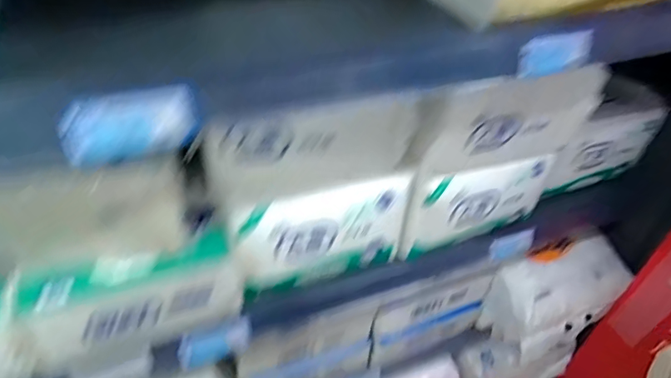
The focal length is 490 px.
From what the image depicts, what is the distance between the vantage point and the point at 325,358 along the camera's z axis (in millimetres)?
823

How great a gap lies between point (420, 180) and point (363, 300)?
233mm

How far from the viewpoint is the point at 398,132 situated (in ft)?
1.998

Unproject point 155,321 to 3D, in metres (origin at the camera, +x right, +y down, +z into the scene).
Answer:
(-0.205, 0.151, 0.556)

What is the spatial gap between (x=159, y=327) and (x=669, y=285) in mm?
804

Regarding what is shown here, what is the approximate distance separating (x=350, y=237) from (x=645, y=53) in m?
0.414

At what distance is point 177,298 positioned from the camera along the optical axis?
1.838 feet

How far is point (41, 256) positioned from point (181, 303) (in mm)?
153

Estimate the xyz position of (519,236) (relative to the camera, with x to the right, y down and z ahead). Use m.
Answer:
(0.300, 0.076, 0.794)

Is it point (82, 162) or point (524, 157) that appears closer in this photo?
point (82, 162)

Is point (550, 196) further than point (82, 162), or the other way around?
point (550, 196)

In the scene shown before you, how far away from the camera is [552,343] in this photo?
901 mm

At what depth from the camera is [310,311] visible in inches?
28.48

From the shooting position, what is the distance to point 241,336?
64.4 centimetres

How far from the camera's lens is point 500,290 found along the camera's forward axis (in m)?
0.869

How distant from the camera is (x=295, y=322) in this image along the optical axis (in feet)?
2.388

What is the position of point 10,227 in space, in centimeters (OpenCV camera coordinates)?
(-30.9, 3.7, 46.4)

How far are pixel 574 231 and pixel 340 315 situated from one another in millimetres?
463

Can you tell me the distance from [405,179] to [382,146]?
51 mm

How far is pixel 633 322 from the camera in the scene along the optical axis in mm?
871

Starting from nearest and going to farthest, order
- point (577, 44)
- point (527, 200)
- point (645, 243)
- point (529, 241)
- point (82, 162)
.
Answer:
1. point (82, 162)
2. point (577, 44)
3. point (527, 200)
4. point (529, 241)
5. point (645, 243)

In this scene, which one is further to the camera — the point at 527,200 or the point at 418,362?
the point at 418,362

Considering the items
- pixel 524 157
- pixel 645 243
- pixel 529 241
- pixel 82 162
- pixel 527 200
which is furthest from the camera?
pixel 645 243
